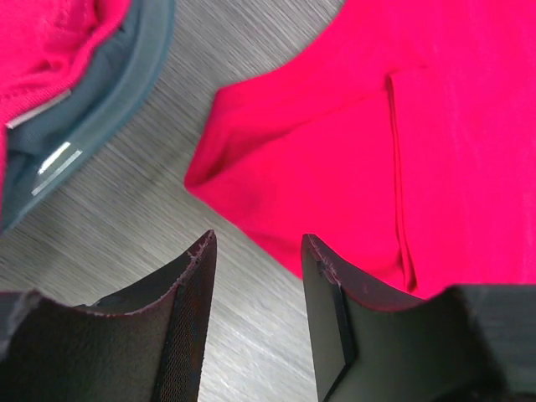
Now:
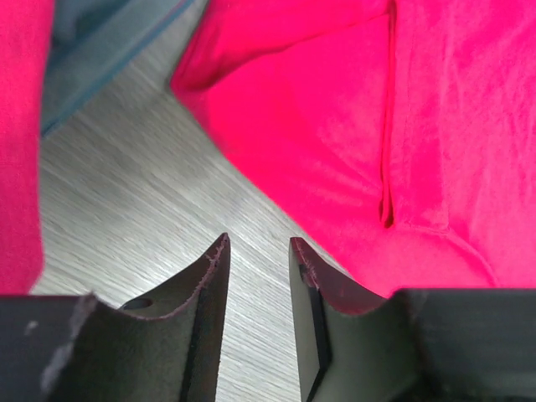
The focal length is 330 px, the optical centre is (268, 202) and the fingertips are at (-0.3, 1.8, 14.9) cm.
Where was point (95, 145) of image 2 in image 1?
[94, 225]
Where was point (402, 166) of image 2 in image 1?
[419, 225]
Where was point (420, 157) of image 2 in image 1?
[439, 216]
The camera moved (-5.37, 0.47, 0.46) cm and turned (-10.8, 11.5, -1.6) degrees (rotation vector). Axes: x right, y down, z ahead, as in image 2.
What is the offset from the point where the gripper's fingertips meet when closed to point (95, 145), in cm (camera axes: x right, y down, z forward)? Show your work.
In image 1: (94, 225)
Lens distortion: small
Without the rotation = (94, 225) rotated by (10.8, -11.5, 1.6) degrees = (-4, 155)
Shift in x = -4 - 95 = -99 px
Pixels from centre = -4 - 268 = -272 px
Depth = (focal length * move right - pixels from centre * move ahead) / shift = (330 * (-5.37) - (-272) * 0.46) / (-99) = (-1772.1 - (-125.12)) / (-99) = -1646.98 / (-99) = 16.6 cm
Right of the camera = (x - centre x) * depth / focal length = (95 - 268) * 16.6 / 330 = -8.7 cm
Down from the camera = (y - centre y) * depth / focal length = (145 - 202) * 16.6 / 330 = -2.9 cm
Offset = (right, down, depth) - fingertips = (-8.7, -2.9, 16.6) - (-0.3, 1.8, 14.9) = (-8.4, -4.7, 1.7) cm
Is that point where the fingertips would close? no
